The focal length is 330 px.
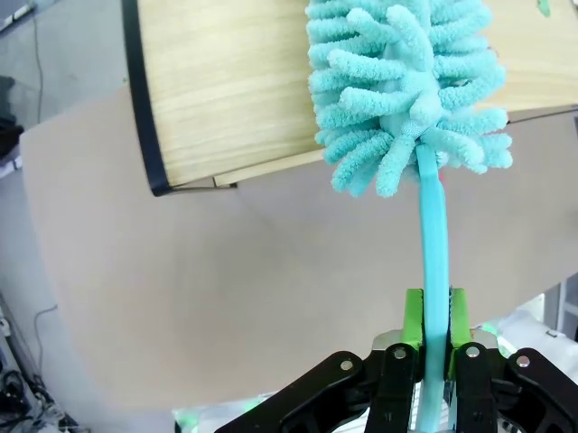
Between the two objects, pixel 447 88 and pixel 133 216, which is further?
pixel 133 216

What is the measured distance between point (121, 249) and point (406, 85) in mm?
458

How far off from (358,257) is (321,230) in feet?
0.261

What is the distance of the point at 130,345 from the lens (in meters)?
0.456

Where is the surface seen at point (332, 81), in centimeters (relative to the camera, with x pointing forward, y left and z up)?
(12.6, -1.6, 6.4)

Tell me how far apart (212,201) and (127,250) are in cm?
15.4

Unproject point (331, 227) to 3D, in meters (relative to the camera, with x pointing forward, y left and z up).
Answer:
(0.546, -0.061, 0.009)

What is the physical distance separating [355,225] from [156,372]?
419 mm

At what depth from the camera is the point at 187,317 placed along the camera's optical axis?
0.498 m

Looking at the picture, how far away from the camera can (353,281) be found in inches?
22.01

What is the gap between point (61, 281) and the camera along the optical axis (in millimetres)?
402

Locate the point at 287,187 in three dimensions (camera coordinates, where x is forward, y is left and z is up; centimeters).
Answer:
(54.4, 1.3, 7.8)

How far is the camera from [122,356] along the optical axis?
0.451m

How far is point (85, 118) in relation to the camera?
0.397m

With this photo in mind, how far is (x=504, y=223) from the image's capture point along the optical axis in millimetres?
513

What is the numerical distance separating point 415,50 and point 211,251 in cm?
45.2

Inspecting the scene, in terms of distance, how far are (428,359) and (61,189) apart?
499 mm

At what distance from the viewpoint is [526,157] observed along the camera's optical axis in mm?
506

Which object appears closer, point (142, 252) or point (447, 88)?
point (447, 88)

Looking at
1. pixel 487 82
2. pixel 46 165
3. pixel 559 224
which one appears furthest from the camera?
pixel 559 224

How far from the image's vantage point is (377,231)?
1.797ft

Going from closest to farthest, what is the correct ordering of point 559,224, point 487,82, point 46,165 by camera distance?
point 487,82
point 46,165
point 559,224
